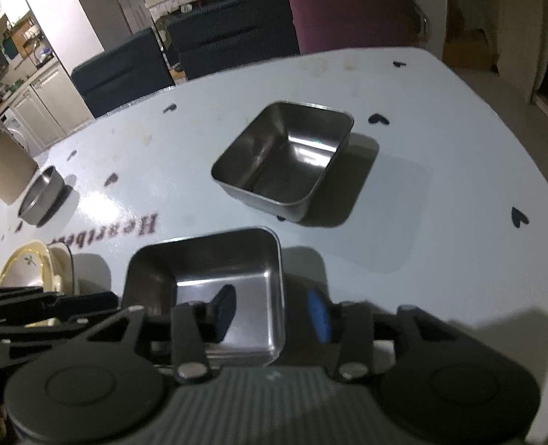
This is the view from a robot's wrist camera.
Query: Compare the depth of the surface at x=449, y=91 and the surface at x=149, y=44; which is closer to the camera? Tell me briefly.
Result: The surface at x=449, y=91, I think.
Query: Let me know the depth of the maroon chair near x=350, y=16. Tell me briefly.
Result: It's 48.6 in away.
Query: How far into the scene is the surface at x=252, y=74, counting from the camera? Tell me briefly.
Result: The depth is 16.9 in.
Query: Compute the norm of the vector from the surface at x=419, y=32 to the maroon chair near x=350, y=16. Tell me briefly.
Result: My estimate is 28.5 in.
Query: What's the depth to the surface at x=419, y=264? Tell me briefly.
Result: Maybe 7.8 in.
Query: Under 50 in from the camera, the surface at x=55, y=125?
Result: No
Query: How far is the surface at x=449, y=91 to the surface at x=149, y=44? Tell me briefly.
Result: Approximately 31.9 in.
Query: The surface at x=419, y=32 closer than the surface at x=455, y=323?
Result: No
